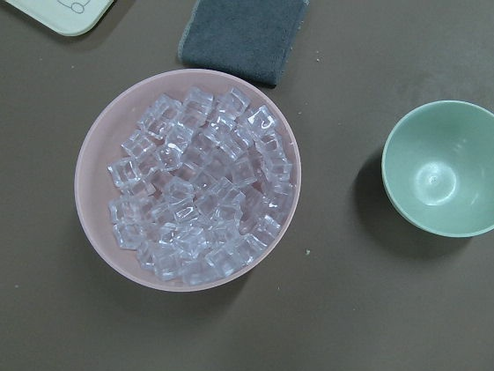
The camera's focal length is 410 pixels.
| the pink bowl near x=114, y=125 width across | 20 centimeters. |
